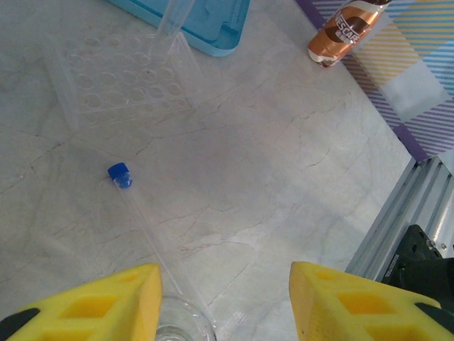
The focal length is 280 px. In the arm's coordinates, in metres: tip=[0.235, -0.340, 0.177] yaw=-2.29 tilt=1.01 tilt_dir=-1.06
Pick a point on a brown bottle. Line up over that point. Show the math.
Brown bottle: pixel (353, 20)
Going straight down, the gripper lands at: (129, 297)
Offset right in the image ≈ 0.240 m
Offset up in the image ≈ 0.359 m
Image right, in the arm's axes = (cos(yaw), sin(yaw)) = (cos(-2.29), sin(-2.29)) = (-0.659, -0.752)
Image up, in the arm's axes = (-sin(yaw), cos(yaw)) = (0.752, -0.659)
Move = offset right × image right + offset up × image up = 0.240 × (-0.659, -0.752) + 0.359 × (0.752, -0.659) = (0.112, -0.417) m
Target = tip + move = (0.235, -0.340) + (0.112, -0.417) = (0.347, -0.757) m
Distance to move = √(0.112² + (-0.417)²) = 0.432 m
Lined up already (within 0.02 m)? 0.432 ≥ 0.02, so no
